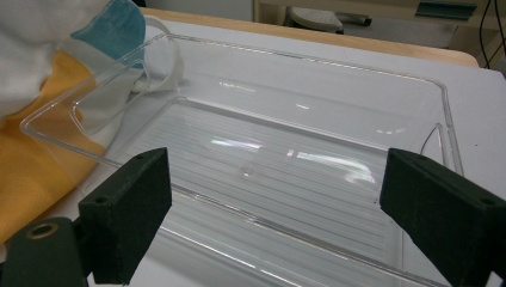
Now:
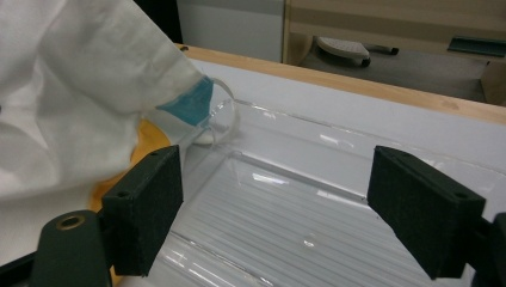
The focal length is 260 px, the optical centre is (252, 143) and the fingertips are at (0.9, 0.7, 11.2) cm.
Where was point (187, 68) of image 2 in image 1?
out of view
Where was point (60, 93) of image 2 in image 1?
out of view
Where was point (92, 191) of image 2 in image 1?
[0, 127]
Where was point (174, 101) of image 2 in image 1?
[89, 25]
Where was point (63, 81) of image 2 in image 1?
out of view
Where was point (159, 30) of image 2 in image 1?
out of view
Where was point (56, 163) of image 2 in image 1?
out of view
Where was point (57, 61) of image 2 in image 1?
out of view
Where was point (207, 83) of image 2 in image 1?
[123, 2]
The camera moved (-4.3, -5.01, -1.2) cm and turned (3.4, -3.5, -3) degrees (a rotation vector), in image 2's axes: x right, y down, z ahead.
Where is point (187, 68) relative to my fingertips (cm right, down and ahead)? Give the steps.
Same point in image 1: out of view, so can't triangulate
Depth: about 21.2 cm
Right of the camera = (x - centre x) * depth / focal length = (187 - 252) * 21.2 / 260 = -5.3 cm
Down from the camera = (y - centre y) * depth / focal length = (68 - 143) * 21.2 / 260 = -6.1 cm
From the fingertips = (right, down, depth) - fingertips = (-5.3, -6.1, 21.2) - (0.9, 0.7, 11.2) = (-6.2, -6.8, 10.0) cm
Between the fingers? no
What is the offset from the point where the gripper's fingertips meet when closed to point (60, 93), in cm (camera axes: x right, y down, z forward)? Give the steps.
Same point in image 1: out of view, so can't triangulate
Depth: about 18.8 cm
Right of the camera = (x - centre x) * depth / focal length = (60 - 252) * 18.8 / 260 = -13.9 cm
Down from the camera = (y - centre y) * depth / focal length = (93 - 143) * 18.8 / 260 = -3.6 cm
From the fingertips = (right, down, depth) - fingertips = (-13.9, -3.6, 18.8) - (0.9, 0.7, 11.2) = (-14.8, -4.3, 7.6) cm
Between the fingers? no
